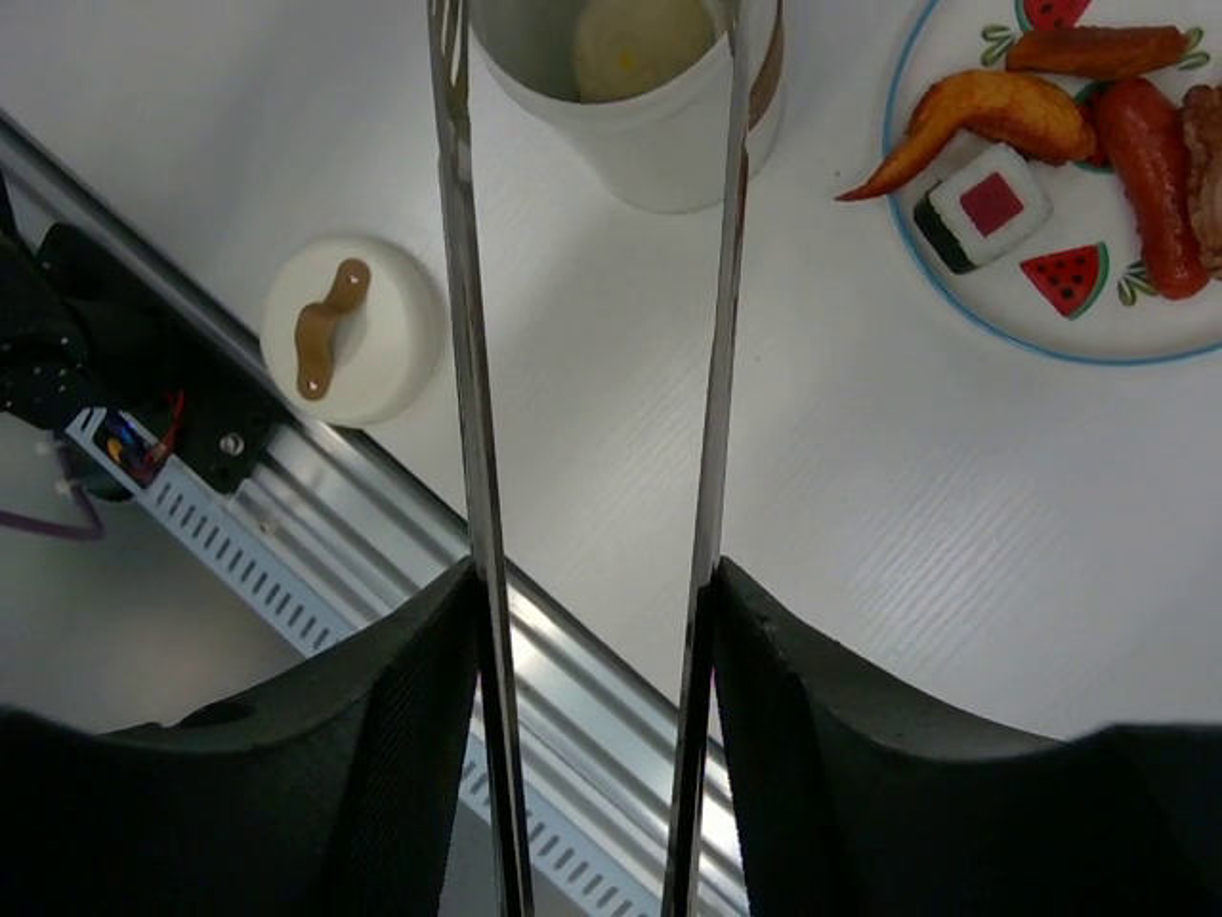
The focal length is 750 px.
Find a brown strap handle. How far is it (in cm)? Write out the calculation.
Position in the image: (350, 287)
Edge pixels: (298, 390), (351, 258)
Size in the image = sqrt((351 - 298)^2 + (390 - 258)^2) = 142 px
True size ≈ 7.8 cm
Distance = focal length * true size / size in the image = 750 * 7.8 / 142 = 41.2 cm
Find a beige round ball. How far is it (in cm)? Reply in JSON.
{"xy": [634, 46], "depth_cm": 29.9}
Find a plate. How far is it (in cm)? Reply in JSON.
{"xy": [1127, 325], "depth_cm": 33.5}
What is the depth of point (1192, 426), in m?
0.339
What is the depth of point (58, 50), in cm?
46.5
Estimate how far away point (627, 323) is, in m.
0.397
